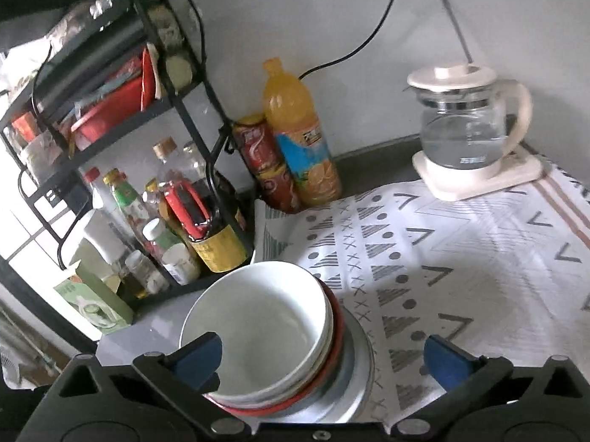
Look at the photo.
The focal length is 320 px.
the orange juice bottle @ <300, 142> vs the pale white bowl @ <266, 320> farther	the orange juice bottle
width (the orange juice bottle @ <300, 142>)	82 mm
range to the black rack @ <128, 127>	349 mm
